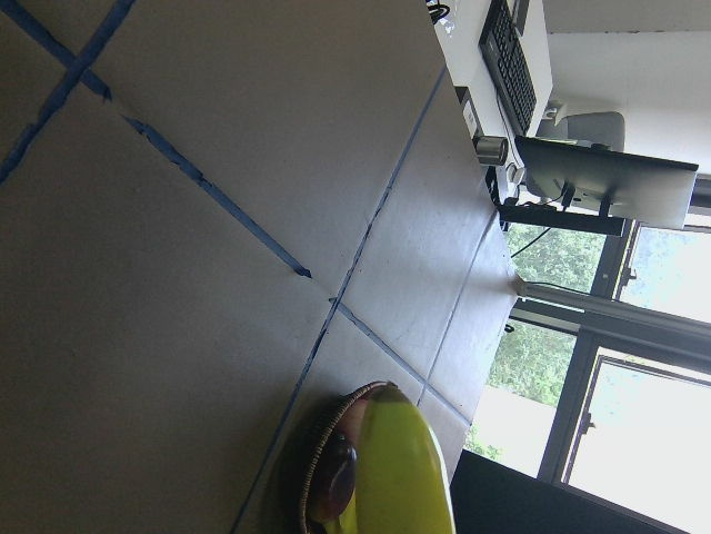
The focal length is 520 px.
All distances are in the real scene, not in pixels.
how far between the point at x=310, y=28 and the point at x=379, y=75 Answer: about 13.9 centimeters
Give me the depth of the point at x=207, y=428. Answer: about 50.4 centimeters
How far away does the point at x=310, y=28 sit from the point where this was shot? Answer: about 50.9 centimeters
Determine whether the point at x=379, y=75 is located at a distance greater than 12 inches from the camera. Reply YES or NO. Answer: YES
